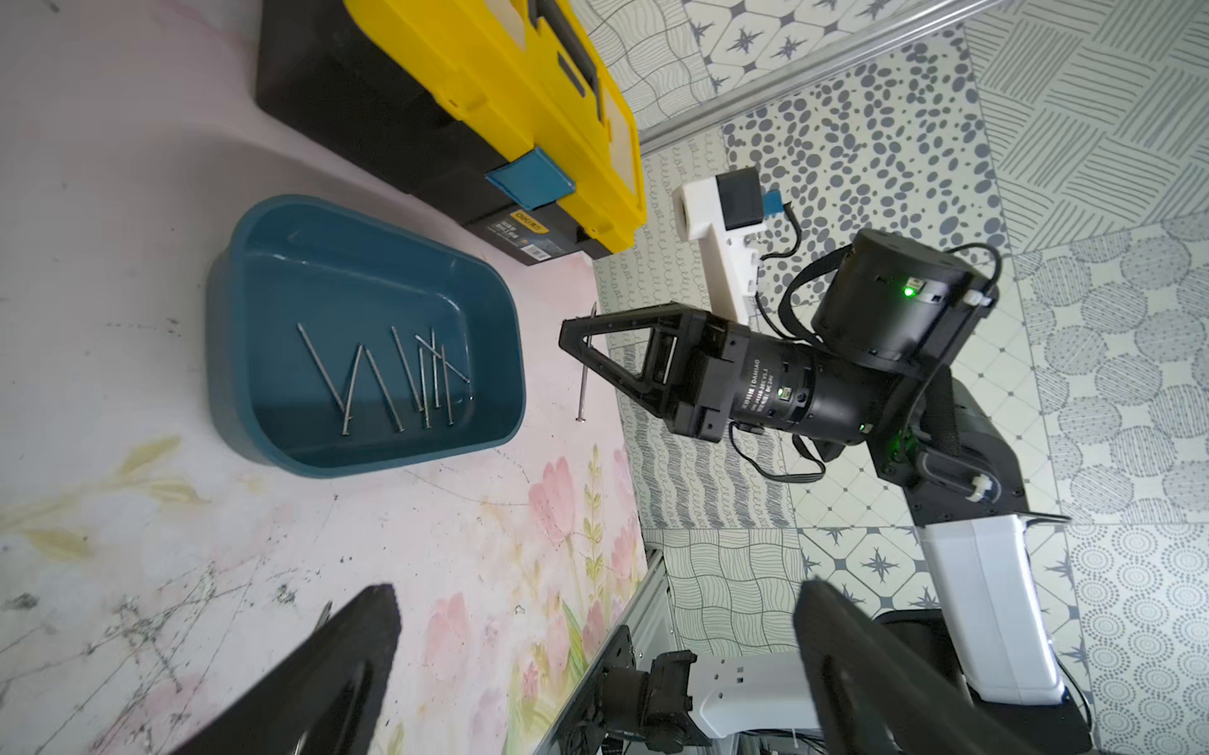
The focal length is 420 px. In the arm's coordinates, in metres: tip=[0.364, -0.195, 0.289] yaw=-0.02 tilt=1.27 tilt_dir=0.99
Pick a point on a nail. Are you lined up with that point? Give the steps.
Nail: at (300, 323)
Spot straight below the gripper: (139, 603)
Error right in the image: about 0.023 m
Error up in the image: about 0.167 m
Image right, in the arm's axes = (cos(yaw), sin(yaw)) = (cos(-0.02), sin(-0.02)) = (1.000, -0.020)
Image up, in the arm's axes = (-sin(yaw), cos(yaw)) = (0.020, 1.000)
Move = error right * image right + error up * image up = 0.023 * (1.000, -0.020) + 0.167 * (0.020, 1.000) = (0.026, 0.167) m
New position = tip + move = (0.364, -0.195) + (0.026, 0.167) = (0.390, -0.028) m
Distance to move = sqrt(0.026^2 + 0.167^2) = 0.169 m
Lined up (within 0.02 m)? 0.169 >= 0.02, so no
